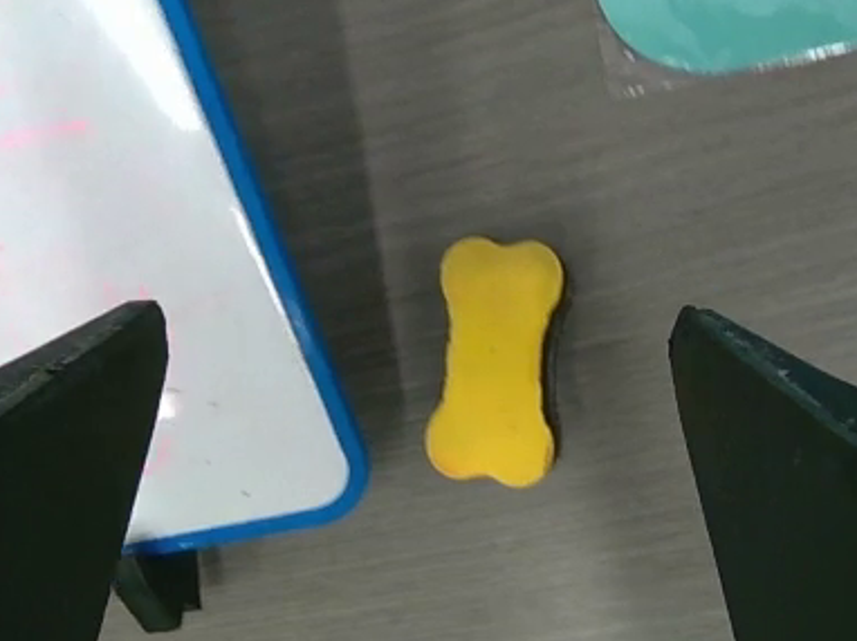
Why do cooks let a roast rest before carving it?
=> Resting helps the meat hold on to its juices when it is cut.
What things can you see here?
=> Yellow eraser, blue-edged whiteboard, teal item, gripper fingers
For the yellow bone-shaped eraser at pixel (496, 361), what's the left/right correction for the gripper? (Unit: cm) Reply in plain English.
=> Around 2.3 cm to the right.
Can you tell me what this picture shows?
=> A yellow bone-shaped eraser lies on a grey wood-grain surface between dark gripper fingers, with a blue-edged whiteboard on the left and part of a teal item at the top right.
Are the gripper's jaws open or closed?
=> Open
